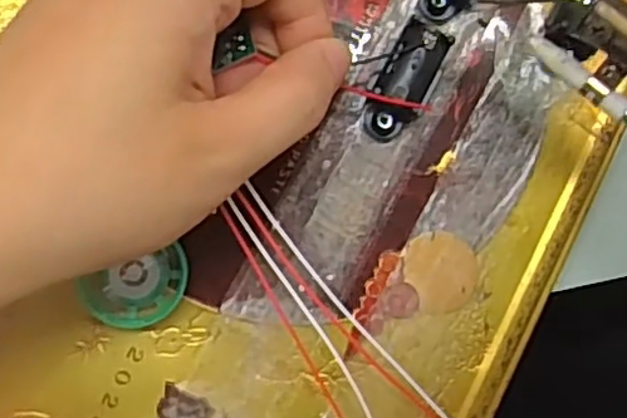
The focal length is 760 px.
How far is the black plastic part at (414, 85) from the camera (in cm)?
22.1
